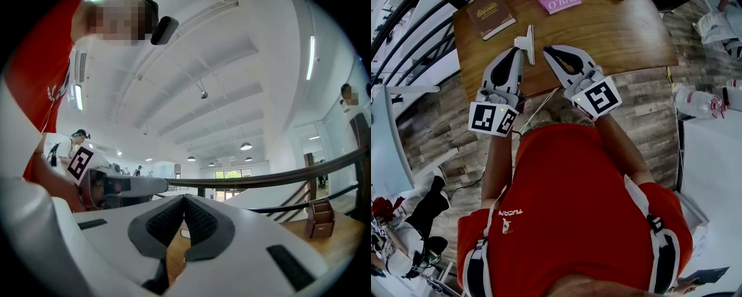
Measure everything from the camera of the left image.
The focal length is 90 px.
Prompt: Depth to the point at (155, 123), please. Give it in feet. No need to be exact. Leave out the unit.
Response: 14

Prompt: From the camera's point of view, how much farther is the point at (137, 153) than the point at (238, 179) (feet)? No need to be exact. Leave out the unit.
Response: 13

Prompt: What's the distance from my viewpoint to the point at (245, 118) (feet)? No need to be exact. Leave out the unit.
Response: 12

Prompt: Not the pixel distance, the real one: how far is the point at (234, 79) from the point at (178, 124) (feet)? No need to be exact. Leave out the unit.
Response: 10

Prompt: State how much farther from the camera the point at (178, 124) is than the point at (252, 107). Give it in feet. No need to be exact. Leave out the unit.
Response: 4

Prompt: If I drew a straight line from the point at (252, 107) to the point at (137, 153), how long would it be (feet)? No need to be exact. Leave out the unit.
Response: 19

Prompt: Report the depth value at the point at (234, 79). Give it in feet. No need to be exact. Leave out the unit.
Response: 7

